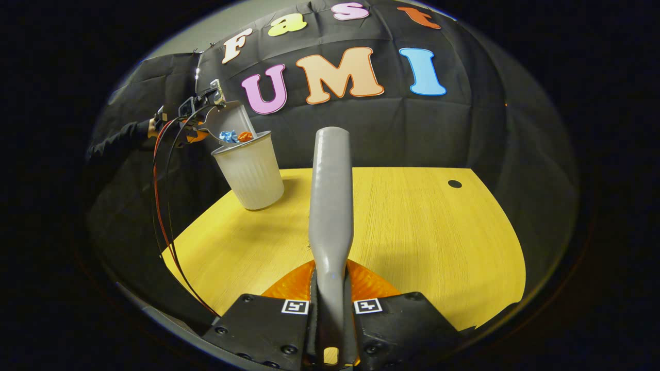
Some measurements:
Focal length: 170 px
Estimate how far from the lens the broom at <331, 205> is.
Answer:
Maybe 11.8 centimetres.
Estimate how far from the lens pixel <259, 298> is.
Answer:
Maybe 6.6 centimetres.
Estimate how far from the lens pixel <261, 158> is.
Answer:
Maybe 42.5 centimetres.
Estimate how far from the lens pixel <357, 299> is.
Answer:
Maybe 7.6 centimetres.
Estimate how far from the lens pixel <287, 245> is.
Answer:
Maybe 35.1 centimetres.
